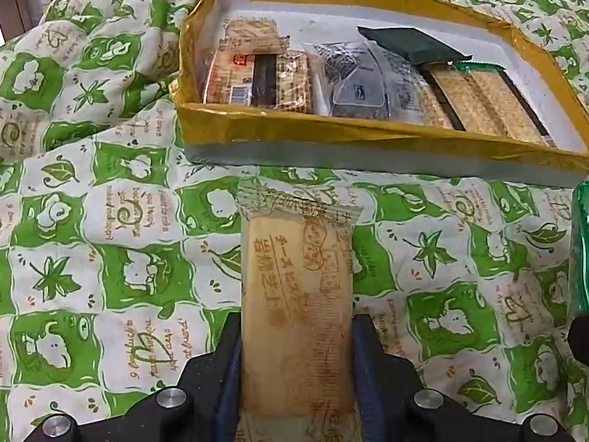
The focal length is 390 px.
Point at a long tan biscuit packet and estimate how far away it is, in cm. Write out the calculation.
Position in the image: (297, 244)
Edges: (242, 299), (352, 299)
Span in pixels = 352 - 242 = 110 px
Actual span ≈ 3.4 cm
Distance from the camera = focal length × actual span / span in pixels = 390 × 3.4 / 110 = 12.1 cm
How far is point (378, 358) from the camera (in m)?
0.095
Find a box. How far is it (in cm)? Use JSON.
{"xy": [311, 9], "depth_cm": 31.2}
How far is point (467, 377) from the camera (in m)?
0.156
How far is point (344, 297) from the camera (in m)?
0.120
